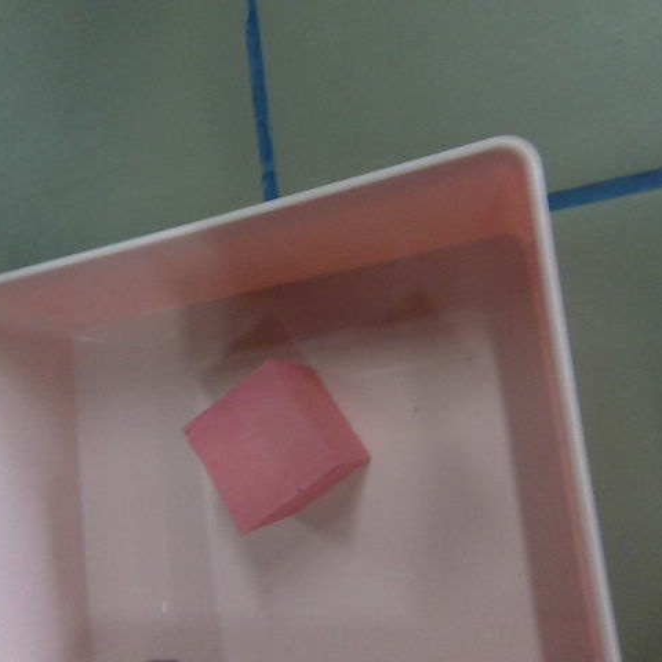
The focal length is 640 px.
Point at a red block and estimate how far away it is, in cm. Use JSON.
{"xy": [276, 442], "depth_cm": 30.9}
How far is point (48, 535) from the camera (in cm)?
39.8
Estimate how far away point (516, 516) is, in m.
0.324
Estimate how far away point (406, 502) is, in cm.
34.5
